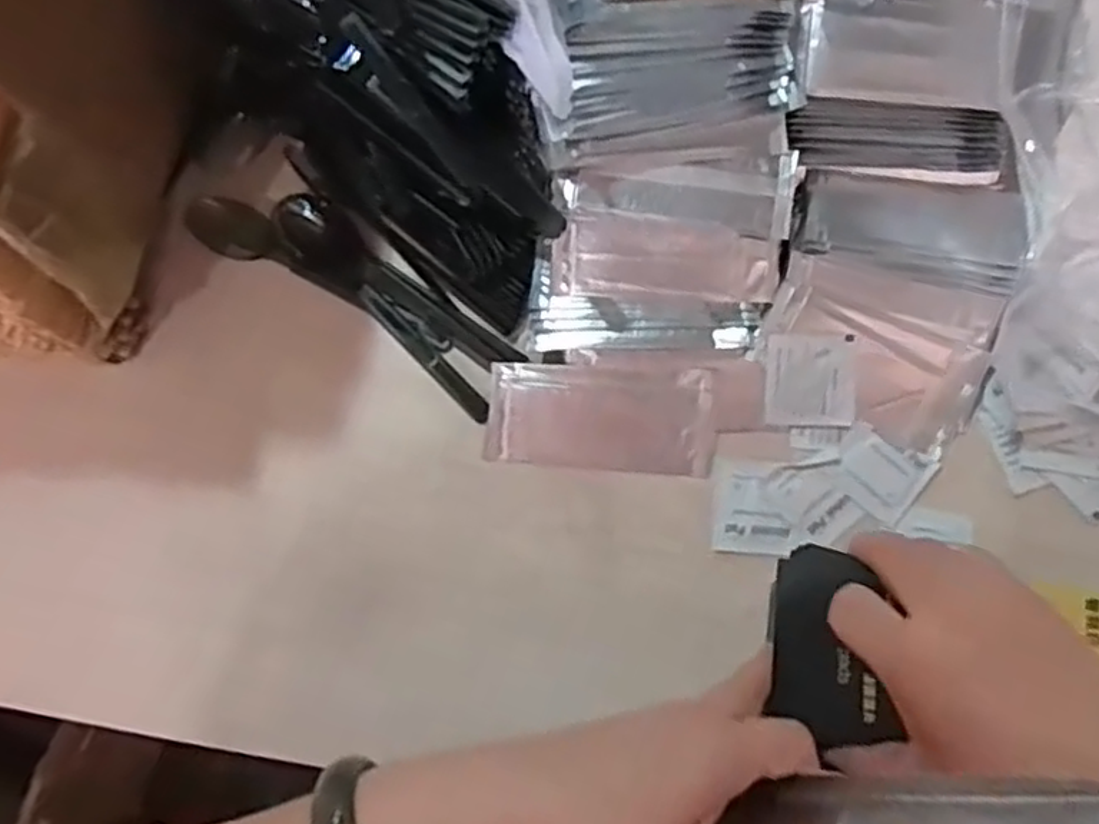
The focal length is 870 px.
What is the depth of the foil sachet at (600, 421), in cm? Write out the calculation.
Endpoints: (490, 413), (716, 426)
Real size ≈ 12.5 cm
Size in pixels = √((716 - 490)² + (426 - 413)²) = 226 px
Distance from the camera = focal length · real size / size in pixels = 870 · 12.5 / 226 = 48.1 cm
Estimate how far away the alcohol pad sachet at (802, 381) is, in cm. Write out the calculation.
Endpoints: (764, 381), (855, 381)
Real size ≈ 5.1 cm
Size in pixels = 855 - 764 = 91 px
Distance from the camera = focal length · real size / size in pixels = 870 · 5.1 / 91 = 48.8 cm
